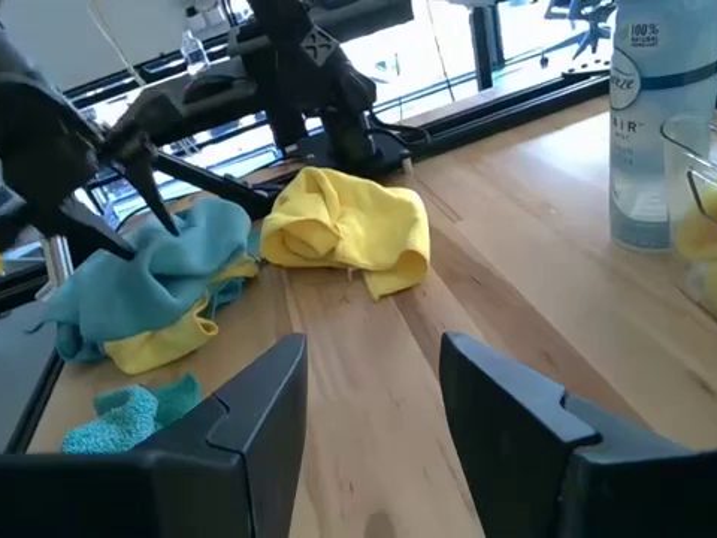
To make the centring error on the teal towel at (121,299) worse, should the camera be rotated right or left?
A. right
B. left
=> A
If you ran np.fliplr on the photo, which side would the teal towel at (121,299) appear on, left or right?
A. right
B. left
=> A
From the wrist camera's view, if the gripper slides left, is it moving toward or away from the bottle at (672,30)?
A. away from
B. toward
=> A
